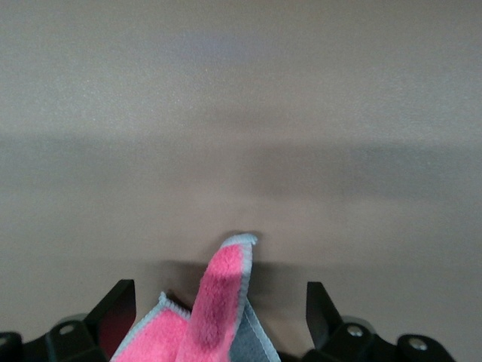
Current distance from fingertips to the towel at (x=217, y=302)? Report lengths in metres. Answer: 0.012 metres.
